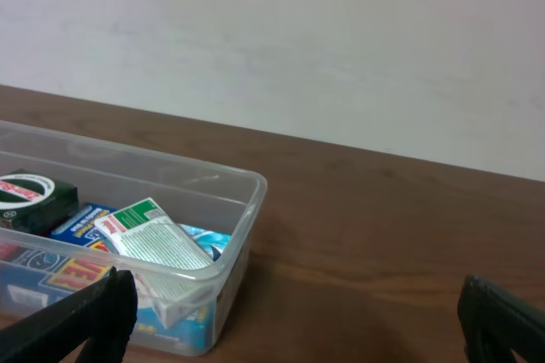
(1) the green Zam-Buk box @ <27, 201> less than 60 centimeters from the end effector fingertips
A. No
B. Yes
Solution: B
